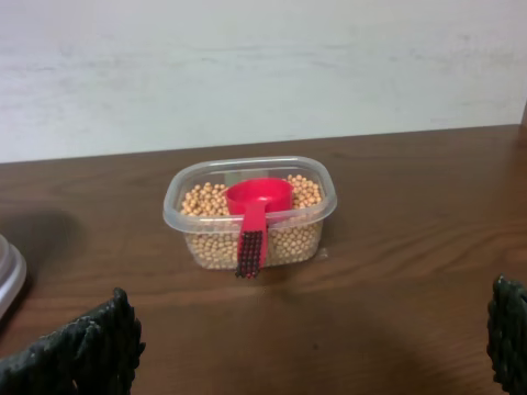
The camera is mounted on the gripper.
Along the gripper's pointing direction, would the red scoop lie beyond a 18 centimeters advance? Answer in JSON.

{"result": true}

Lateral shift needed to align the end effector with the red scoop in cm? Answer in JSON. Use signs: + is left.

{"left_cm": 3.1}

